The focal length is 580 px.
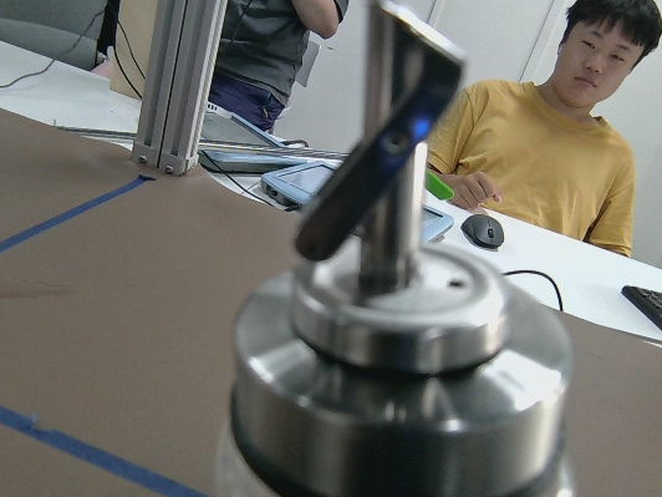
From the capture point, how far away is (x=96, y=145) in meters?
0.662

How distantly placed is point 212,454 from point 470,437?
7.65 inches

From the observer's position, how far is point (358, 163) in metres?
0.155

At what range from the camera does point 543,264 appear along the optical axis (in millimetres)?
1066

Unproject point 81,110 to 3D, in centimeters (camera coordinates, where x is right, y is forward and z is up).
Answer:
(-47.9, 109.9, 26.6)

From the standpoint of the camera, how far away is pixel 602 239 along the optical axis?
58.03 inches

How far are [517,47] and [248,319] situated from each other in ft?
7.759

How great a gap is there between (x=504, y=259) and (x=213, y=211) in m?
0.612

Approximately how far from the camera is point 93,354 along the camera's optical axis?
34.9cm

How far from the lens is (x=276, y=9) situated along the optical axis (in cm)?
158.6

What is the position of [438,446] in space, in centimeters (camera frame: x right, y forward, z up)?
(2.8, 15.0, -5.2)

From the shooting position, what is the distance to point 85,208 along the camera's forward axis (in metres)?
0.516

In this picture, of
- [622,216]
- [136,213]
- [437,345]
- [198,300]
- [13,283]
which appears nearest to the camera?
[437,345]

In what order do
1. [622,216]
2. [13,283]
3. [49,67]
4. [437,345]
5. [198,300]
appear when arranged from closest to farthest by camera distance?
[437,345], [13,283], [198,300], [49,67], [622,216]

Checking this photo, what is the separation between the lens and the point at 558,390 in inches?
6.90

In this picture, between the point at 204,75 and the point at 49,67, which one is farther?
the point at 49,67

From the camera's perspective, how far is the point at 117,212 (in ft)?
1.729

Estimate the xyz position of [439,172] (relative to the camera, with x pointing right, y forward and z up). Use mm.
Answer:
(295, 1570, 206)

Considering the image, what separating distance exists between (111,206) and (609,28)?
1.246 meters

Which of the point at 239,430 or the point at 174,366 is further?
the point at 174,366

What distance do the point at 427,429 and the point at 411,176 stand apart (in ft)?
0.224

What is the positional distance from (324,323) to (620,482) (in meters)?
0.329

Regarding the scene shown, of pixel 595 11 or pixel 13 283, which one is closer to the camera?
pixel 13 283
